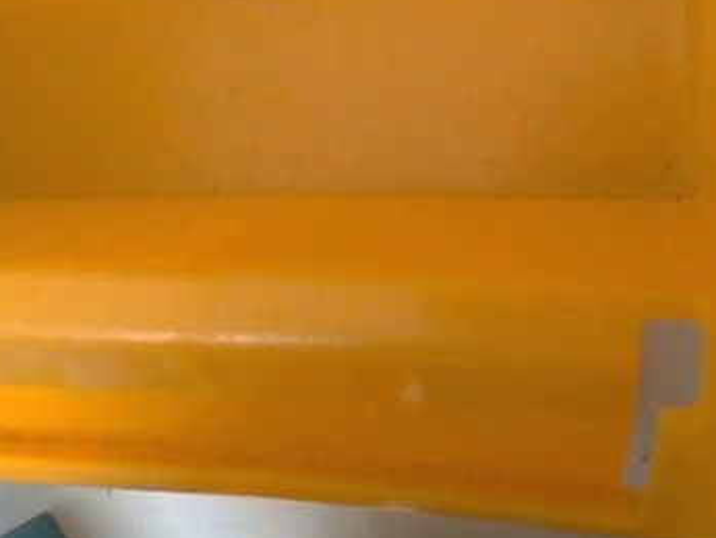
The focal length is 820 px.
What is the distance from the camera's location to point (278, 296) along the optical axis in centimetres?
5.7

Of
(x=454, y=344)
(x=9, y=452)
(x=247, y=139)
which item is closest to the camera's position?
(x=454, y=344)

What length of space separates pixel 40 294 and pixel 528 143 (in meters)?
0.049

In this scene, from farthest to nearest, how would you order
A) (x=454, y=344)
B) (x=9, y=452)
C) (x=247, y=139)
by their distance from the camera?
1. (x=247, y=139)
2. (x=9, y=452)
3. (x=454, y=344)

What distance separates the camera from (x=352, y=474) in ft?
0.207

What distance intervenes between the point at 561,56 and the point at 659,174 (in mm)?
16

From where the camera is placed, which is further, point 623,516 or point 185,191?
point 185,191

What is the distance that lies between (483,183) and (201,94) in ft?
0.113

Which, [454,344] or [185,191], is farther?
[185,191]

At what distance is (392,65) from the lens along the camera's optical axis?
8.9cm

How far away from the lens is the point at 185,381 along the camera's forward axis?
0.062 metres

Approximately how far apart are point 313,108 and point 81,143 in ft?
0.099

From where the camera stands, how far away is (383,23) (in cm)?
8.9

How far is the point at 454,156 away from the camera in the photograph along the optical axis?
8.8 centimetres

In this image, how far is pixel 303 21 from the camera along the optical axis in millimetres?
92

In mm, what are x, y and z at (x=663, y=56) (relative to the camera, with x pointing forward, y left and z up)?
(78, -30, 21)

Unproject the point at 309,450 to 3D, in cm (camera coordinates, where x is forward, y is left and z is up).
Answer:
(6.3, 0.4, -1.4)

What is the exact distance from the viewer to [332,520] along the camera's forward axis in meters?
0.101

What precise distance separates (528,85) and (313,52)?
0.024 meters

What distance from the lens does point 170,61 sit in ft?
0.323

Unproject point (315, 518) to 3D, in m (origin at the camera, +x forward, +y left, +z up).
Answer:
(0.101, 0.005, -0.031)

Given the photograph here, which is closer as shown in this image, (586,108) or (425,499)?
(425,499)
